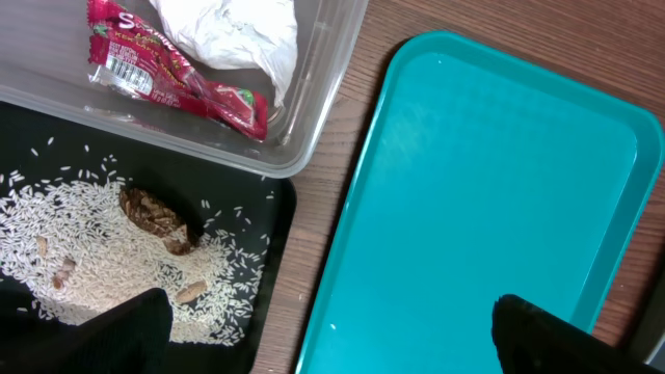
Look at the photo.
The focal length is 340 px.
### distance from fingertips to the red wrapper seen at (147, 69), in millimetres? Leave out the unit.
232

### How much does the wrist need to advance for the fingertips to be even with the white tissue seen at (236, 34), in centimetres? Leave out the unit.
19.4

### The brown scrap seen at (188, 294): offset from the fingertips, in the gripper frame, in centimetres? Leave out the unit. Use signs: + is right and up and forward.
[-12.7, -14.1, 15.2]

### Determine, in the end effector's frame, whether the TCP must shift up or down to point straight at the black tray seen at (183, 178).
down

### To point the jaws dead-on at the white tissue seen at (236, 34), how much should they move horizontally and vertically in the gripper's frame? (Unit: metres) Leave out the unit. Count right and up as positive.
[-0.069, 0.065]

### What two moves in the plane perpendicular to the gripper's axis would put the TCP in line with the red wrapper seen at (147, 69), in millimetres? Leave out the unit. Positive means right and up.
[-134, 43]

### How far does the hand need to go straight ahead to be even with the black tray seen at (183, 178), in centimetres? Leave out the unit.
18.3

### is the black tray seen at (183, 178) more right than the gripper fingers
No.

